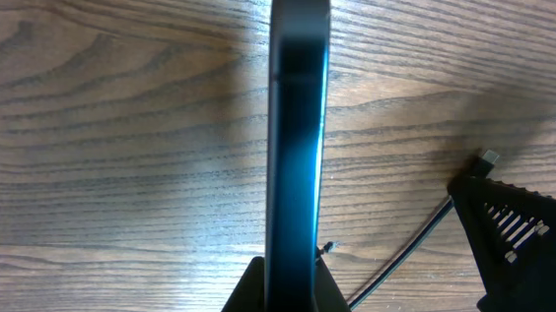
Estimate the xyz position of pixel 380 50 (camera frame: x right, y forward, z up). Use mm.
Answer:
(55, 174, 57)

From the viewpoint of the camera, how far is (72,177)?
16.8 centimetres

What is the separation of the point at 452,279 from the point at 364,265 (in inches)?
3.65

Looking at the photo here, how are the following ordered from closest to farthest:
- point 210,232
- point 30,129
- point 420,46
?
point 30,129
point 420,46
point 210,232

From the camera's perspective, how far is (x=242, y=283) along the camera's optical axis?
7.5 centimetres

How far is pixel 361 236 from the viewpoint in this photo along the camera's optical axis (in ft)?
0.752

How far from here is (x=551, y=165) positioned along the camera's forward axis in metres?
0.240

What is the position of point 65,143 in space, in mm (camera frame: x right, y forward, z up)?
(-108, 160, 6)

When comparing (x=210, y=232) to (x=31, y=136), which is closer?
(x=31, y=136)

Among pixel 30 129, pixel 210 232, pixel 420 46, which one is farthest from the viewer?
pixel 210 232

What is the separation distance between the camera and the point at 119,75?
0.499 feet

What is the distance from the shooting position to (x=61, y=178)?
16.7 cm

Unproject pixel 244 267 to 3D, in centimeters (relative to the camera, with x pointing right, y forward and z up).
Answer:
(-2.3, 21.8, -7.6)

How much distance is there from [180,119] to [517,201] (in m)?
0.187

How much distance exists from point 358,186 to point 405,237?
0.218 ft

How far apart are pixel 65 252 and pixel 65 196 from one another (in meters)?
0.039

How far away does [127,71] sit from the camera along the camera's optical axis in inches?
5.98

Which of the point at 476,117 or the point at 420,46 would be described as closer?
the point at 420,46

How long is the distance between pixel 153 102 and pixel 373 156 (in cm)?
13.2

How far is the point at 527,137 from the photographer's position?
0.223 meters

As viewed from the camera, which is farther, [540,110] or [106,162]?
[540,110]

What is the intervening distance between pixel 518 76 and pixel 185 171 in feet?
0.691

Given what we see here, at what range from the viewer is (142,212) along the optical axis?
0.184m
